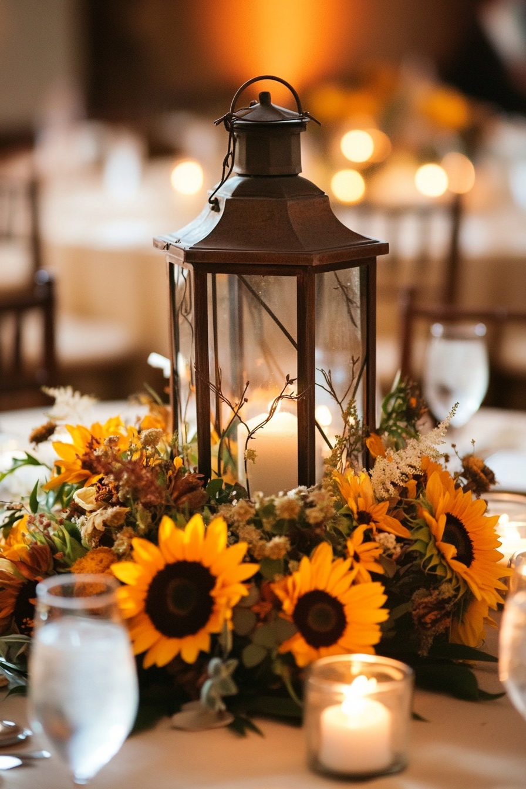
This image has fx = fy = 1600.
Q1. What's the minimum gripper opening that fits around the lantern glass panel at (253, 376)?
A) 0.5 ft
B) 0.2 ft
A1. B

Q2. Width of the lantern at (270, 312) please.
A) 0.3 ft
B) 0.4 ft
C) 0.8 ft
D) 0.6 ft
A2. D

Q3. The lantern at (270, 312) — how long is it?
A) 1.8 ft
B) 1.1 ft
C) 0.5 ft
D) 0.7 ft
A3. B

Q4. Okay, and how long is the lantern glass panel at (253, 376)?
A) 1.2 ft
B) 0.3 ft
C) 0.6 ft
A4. C

